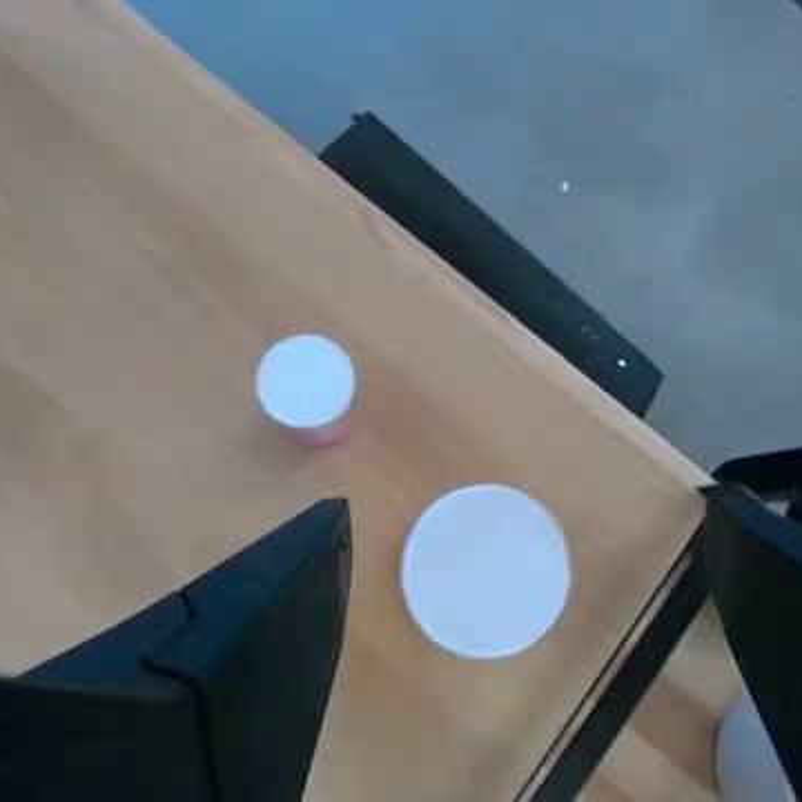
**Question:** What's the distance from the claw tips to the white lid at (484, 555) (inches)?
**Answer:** Around 3.4 inches.

